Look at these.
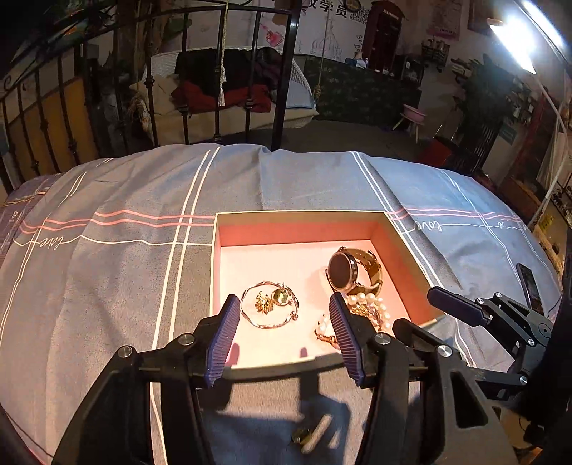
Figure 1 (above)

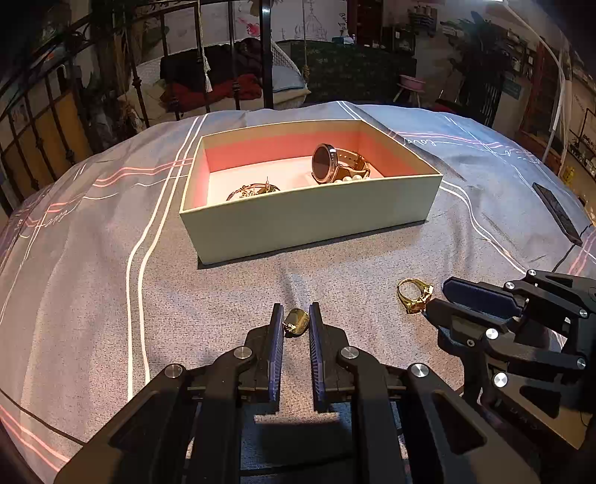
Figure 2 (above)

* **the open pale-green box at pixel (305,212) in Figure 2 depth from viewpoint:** 14.6 cm
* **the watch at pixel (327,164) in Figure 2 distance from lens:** 20.8 cm
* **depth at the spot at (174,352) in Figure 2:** 10.8 cm
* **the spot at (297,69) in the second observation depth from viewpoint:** 121.7 cm
